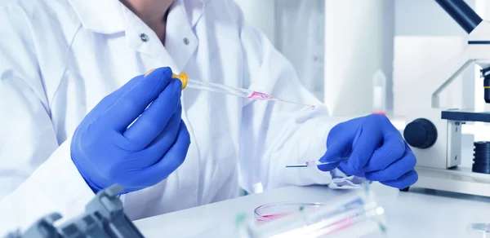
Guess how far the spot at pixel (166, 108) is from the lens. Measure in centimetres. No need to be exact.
72

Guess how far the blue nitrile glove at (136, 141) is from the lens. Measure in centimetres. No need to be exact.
72

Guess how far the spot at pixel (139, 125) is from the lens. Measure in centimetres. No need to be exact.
72

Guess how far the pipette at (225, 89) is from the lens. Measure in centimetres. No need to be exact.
81

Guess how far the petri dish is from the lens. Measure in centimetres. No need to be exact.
80

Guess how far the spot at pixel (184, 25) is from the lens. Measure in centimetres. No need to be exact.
99

